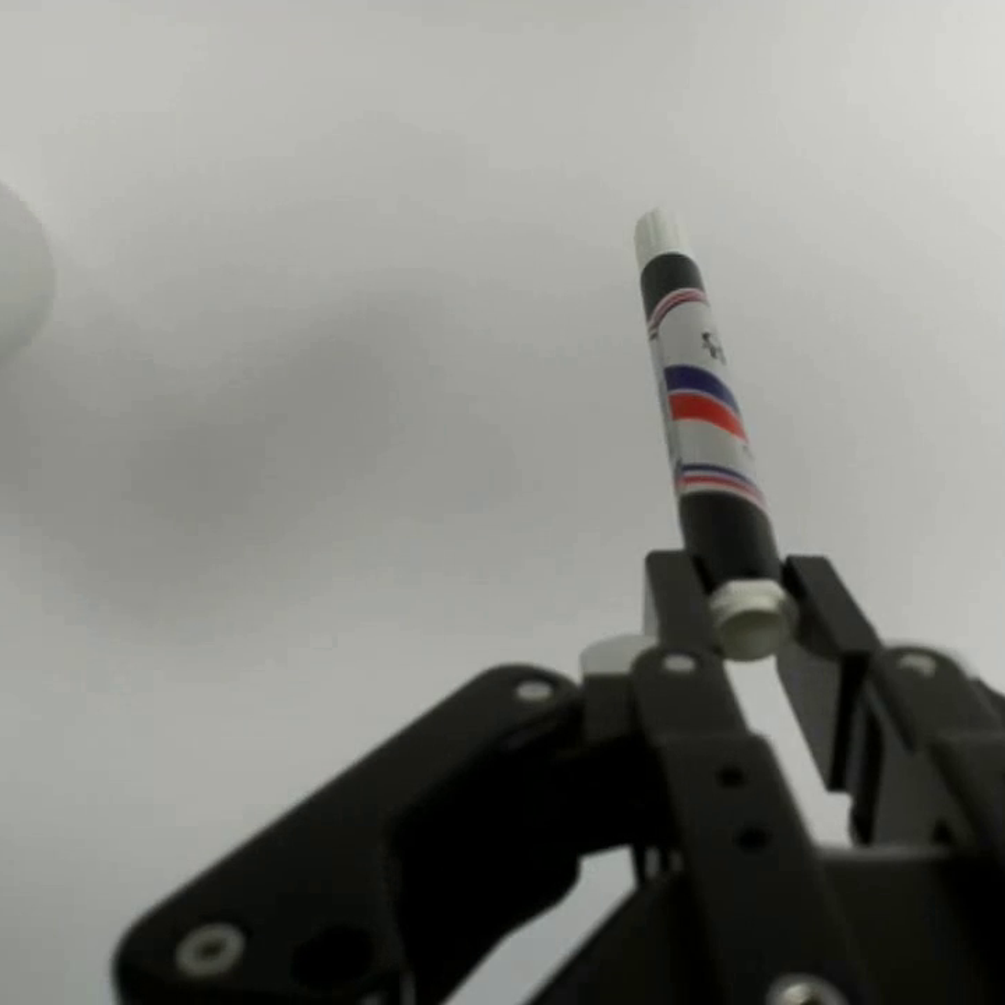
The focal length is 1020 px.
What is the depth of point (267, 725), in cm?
41.9
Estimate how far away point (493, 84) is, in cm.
33.3
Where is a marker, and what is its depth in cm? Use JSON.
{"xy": [726, 528], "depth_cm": 17.0}
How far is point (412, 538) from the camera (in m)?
0.391
